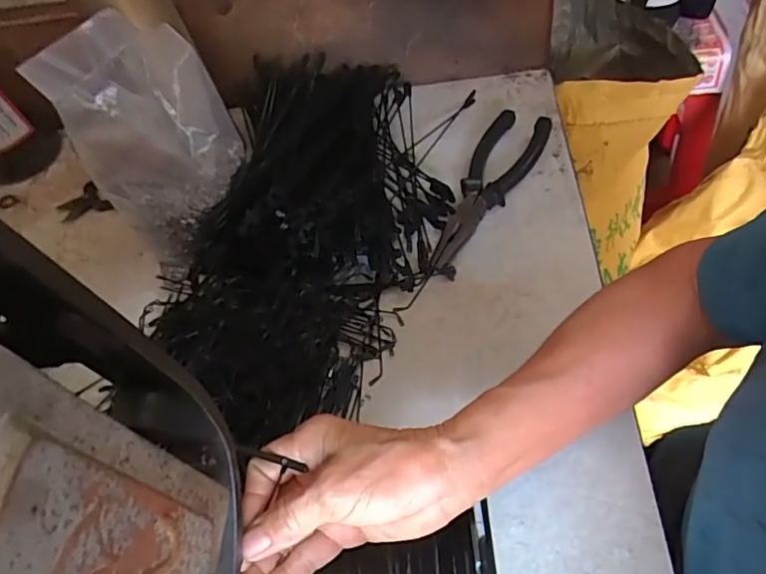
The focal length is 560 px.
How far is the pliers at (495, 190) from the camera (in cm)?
47.8
